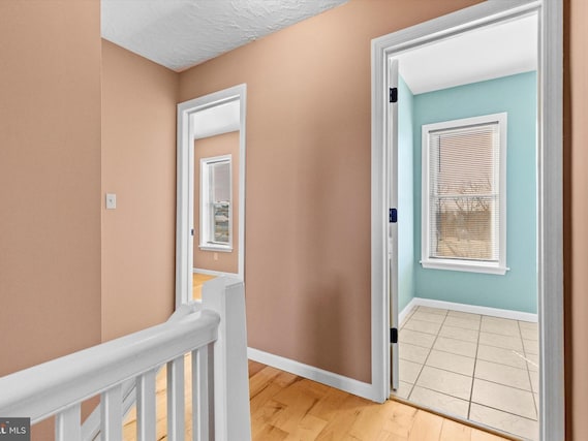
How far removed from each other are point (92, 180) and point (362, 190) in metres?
1.46

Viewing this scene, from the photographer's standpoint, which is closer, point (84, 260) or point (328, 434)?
point (84, 260)

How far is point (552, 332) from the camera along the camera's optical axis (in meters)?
1.41

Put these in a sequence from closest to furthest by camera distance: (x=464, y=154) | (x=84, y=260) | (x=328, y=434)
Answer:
(x=84, y=260) → (x=328, y=434) → (x=464, y=154)

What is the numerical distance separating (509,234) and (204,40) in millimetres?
3564

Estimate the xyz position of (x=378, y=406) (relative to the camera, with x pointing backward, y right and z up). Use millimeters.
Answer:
(-1798, 497, -1093)

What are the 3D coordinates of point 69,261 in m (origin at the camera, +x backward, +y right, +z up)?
(-1.30, -0.97, -0.18)

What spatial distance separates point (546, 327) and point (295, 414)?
134cm

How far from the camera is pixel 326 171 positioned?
6.78 feet

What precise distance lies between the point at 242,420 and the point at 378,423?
1.31 metres

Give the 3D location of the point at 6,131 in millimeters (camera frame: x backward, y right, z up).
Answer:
(-1112, -1064, 329)

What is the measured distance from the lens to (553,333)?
1406 millimetres

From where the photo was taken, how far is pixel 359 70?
193 centimetres

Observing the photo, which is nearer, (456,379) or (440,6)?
(440,6)

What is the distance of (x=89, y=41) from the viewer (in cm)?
136

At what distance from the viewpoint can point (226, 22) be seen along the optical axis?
2167 millimetres

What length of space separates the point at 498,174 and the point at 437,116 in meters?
0.95

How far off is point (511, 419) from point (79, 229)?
7.92 ft

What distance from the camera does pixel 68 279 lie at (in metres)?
1.29

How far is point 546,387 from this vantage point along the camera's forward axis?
1.42 metres

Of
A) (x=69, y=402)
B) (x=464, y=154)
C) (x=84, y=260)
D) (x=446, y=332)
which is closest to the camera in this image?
(x=69, y=402)

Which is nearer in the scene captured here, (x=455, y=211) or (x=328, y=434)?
(x=328, y=434)

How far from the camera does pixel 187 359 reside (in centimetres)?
224
